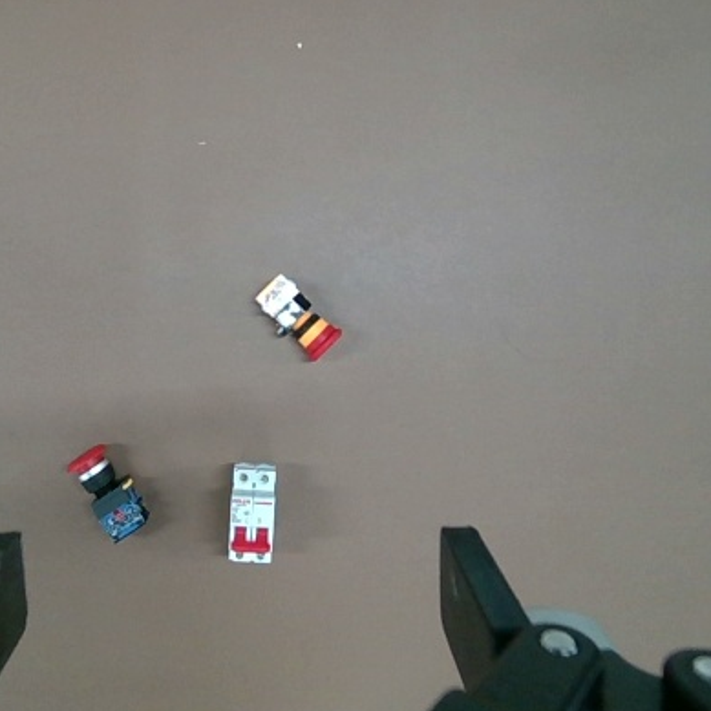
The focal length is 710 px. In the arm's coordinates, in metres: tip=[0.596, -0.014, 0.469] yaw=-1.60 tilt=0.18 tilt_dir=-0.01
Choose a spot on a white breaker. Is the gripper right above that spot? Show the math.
White breaker: at (251, 501)
Going straight down, the gripper lands at: (264, 385)
Gap right in the picture ≈ -0.010 m
Gap up in the picture ≈ -0.088 m
Picture right, in the arm's axes = (cos(yaw), sin(yaw)) = (cos(-1.60), sin(-1.60)) = (-0.029, -1.000)
Picture up, in the arm's axes = (-sin(yaw), cos(yaw)) = (1.000, -0.029)
Move = gap right * picture right + gap up * picture up = -0.010 * (-0.029, -1.000) + (-0.088) * (1.000, -0.029) = (-0.088, 0.013) m
New position = tip + move = (0.596, -0.014) + (-0.088, 0.013) = (0.508, -0.001) m
Length of the move = sqrt((-0.088)^2 + 0.013^2) = 0.089 m
Lined up (within 0.02 m)? 0.089 >= 0.02, so no
